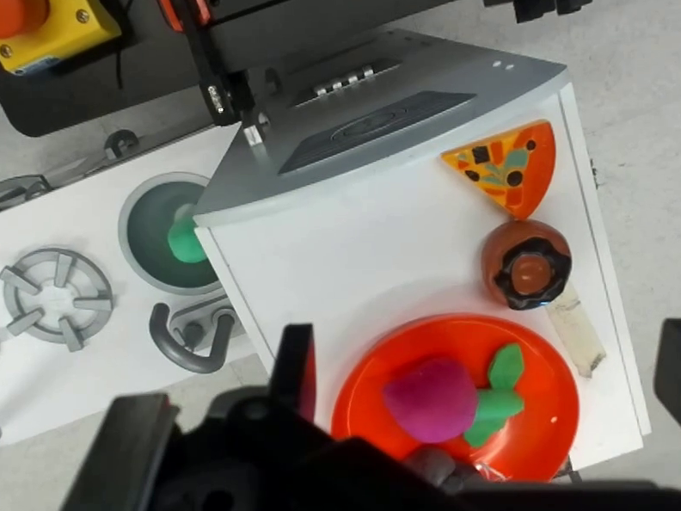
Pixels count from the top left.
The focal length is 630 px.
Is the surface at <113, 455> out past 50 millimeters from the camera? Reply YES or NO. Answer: YES
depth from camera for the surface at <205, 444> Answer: ~113 millimeters
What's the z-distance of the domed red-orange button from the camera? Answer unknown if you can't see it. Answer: ~375 millimeters
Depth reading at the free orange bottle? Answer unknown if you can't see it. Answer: unknown
